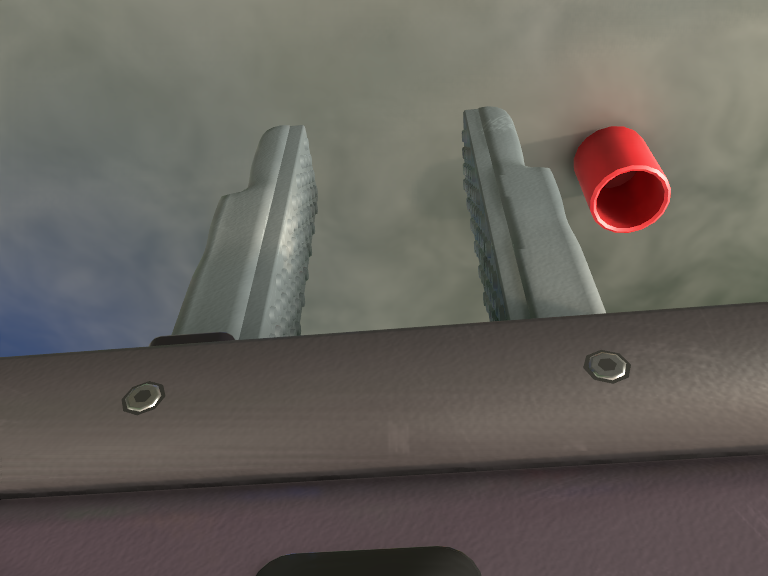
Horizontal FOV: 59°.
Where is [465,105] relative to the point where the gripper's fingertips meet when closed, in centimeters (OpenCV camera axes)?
(4.3, -6.6, 20.2)

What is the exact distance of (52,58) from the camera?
0.354 metres

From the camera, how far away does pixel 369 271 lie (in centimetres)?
43.3

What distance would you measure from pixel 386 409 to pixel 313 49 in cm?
31.0

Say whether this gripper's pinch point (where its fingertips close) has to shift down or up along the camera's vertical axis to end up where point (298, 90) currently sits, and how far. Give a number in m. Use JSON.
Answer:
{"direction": "up", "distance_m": 0.074}

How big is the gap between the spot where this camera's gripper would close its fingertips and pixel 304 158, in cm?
2.3

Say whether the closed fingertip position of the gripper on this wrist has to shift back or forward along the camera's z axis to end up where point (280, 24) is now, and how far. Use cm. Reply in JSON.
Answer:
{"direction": "forward", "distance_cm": 17.9}

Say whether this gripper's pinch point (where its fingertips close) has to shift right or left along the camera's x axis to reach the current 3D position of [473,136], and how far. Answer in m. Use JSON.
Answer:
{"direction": "right", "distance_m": 0.018}

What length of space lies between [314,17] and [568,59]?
0.429ft

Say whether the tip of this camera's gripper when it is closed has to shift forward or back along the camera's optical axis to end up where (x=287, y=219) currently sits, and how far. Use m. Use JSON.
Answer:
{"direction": "back", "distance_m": 0.034}

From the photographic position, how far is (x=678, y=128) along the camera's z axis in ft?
1.202

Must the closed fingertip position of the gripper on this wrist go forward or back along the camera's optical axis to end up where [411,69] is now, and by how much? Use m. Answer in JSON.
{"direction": "forward", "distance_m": 0.191}

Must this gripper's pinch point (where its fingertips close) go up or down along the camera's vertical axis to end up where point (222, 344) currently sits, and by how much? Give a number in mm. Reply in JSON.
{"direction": "down", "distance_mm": 38}

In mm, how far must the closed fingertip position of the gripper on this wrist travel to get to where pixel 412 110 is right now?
215

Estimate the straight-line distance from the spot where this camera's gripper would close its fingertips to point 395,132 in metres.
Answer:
0.220

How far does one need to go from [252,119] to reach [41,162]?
0.426ft

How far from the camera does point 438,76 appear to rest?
13.91 inches

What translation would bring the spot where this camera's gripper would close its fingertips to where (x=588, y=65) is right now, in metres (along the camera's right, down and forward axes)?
(0.104, -0.083, 0.186)

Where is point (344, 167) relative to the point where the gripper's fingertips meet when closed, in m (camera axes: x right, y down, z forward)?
(-0.023, -0.037, 0.227)

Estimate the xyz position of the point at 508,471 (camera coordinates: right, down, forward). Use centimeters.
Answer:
(1.2, 1.7, 6.4)
